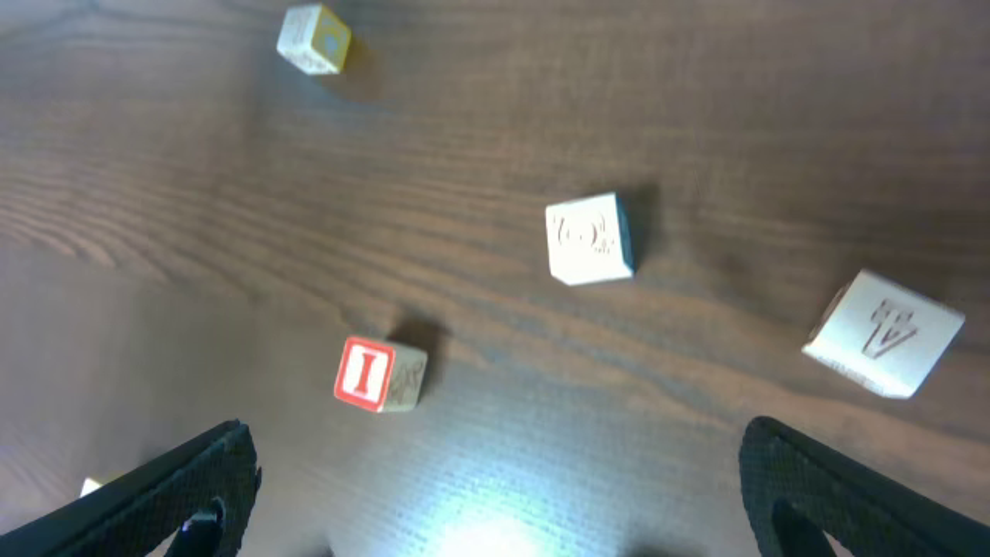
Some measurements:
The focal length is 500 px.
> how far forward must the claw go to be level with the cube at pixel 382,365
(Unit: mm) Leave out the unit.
125
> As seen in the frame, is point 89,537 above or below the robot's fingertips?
below
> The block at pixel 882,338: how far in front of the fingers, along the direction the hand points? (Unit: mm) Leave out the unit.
66
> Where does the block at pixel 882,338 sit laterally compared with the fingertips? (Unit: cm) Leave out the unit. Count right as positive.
12.6
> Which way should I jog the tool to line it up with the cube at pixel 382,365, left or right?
left
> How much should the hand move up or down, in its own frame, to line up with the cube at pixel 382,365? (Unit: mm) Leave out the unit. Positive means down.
65
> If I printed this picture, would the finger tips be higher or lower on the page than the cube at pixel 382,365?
lower
